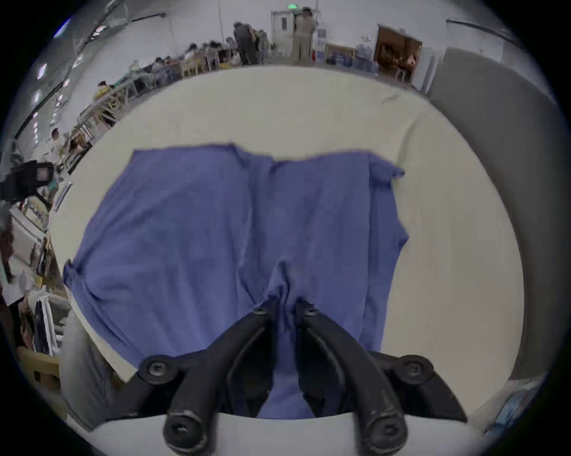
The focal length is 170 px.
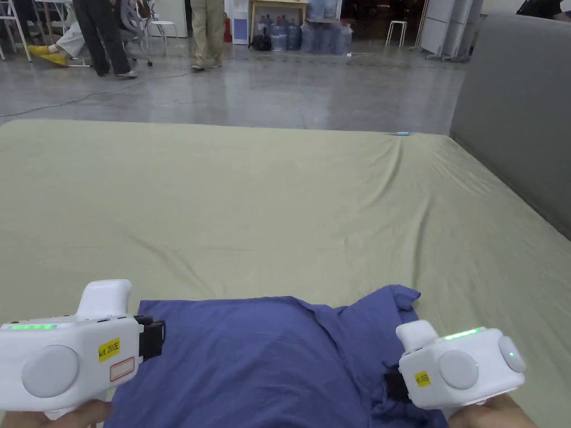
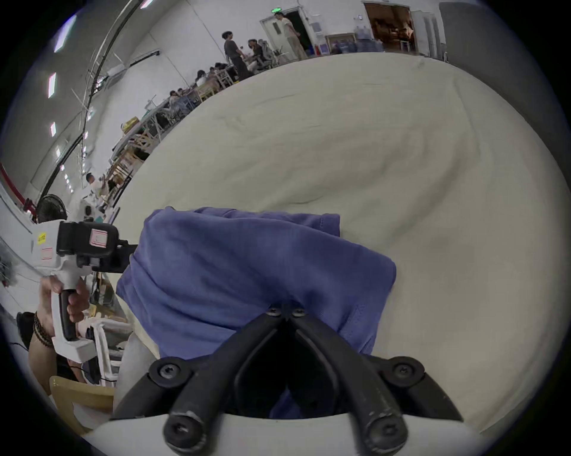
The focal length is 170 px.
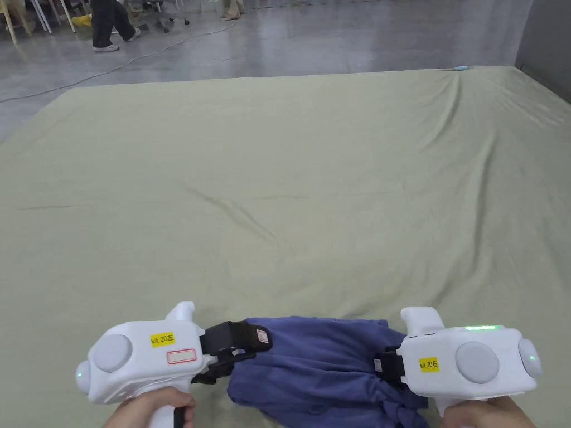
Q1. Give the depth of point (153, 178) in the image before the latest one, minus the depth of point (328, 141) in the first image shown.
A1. 18 cm

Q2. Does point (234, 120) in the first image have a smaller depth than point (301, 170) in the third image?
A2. no

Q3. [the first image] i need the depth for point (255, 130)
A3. roughly 29 cm

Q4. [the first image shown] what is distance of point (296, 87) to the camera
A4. roughly 44 cm

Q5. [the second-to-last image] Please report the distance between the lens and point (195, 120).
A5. roughly 67 cm

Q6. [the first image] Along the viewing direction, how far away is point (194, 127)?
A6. roughly 32 cm

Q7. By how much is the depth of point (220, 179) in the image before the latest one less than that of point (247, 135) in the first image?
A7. 4 cm

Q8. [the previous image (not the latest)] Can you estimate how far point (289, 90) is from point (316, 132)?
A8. roughly 30 cm

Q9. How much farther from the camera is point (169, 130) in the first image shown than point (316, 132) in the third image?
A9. 12 cm

